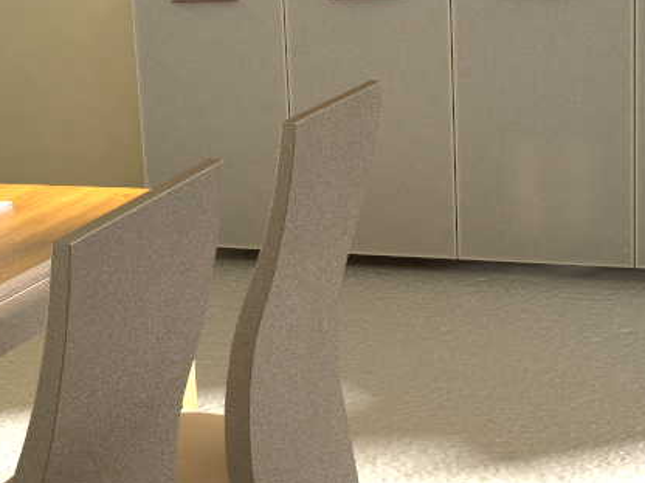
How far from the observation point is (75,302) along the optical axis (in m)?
1.16

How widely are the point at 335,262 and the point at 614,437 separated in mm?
1478

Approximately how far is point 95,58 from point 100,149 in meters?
0.36

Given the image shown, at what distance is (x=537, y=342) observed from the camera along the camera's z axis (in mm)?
3941

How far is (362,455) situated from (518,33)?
5.67 ft

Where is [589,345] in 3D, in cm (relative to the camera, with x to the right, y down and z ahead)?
(75, 29, 390)

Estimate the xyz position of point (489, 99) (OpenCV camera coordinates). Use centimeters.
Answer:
(54, -46, 447)

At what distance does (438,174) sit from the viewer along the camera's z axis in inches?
181

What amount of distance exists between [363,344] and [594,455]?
979mm

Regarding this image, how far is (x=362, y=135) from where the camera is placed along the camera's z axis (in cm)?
194

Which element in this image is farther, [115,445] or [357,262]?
[357,262]

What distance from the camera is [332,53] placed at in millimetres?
4612

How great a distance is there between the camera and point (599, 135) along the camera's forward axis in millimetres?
4381

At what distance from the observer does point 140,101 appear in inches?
193

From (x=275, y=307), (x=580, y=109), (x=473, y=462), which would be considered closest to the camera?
(x=275, y=307)

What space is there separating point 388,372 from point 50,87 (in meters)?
2.29

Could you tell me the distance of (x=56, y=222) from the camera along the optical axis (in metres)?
2.20

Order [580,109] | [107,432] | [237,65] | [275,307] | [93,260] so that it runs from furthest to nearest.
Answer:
[237,65]
[580,109]
[275,307]
[107,432]
[93,260]

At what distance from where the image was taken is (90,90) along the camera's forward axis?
5352mm

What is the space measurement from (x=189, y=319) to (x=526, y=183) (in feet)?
10.3

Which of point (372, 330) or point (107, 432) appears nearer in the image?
point (107, 432)

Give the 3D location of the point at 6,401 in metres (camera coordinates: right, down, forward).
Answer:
(-0.84, 0.43, 3.66)

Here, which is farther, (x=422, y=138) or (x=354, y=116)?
(x=422, y=138)
